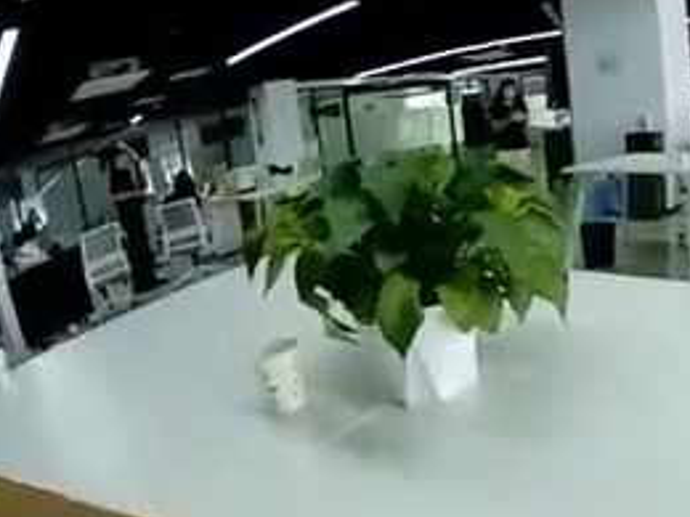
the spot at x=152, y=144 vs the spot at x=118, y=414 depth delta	5.18 m
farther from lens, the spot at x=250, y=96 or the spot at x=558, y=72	The spot at x=250, y=96
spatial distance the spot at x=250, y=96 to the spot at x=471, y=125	2.61 m
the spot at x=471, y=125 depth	5.97 m
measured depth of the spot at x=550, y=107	5.45 m
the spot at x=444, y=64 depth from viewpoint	6.06 m
